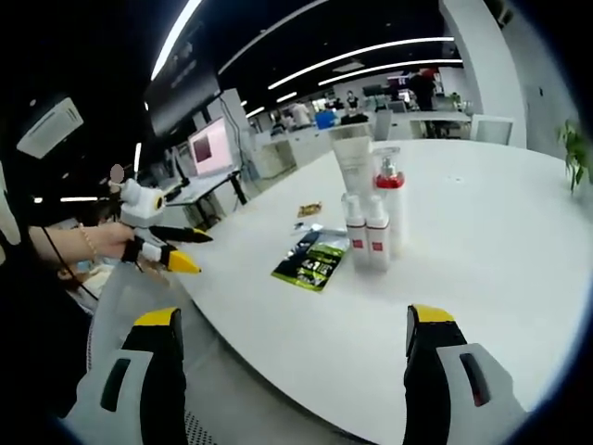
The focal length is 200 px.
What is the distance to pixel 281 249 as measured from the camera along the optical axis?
0.416m

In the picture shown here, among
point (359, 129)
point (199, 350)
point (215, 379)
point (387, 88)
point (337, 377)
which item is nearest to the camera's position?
point (337, 377)

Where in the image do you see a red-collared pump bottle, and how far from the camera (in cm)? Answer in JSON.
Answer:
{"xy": [390, 206], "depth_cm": 24.4}

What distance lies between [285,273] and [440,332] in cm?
29.7

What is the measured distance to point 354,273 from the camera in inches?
11.45

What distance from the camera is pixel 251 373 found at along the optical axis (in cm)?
21.5

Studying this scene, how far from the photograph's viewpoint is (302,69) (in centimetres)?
403.7

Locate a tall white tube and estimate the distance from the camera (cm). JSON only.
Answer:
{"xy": [353, 159], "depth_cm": 25.6}

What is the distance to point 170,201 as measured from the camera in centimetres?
80.3

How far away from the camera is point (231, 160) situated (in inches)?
29.76

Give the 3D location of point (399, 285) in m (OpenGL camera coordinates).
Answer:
(0.150, -0.086, -0.238)

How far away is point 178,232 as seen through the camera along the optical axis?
0.337m

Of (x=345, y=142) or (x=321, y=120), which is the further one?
(x=321, y=120)

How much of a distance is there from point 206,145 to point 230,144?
0.179 m

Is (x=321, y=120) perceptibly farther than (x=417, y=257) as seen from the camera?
Yes

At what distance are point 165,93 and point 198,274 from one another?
0.847m

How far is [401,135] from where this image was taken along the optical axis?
185.8 cm

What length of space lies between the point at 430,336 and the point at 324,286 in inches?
9.19

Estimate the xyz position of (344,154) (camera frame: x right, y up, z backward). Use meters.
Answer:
(0.072, 0.099, -0.261)
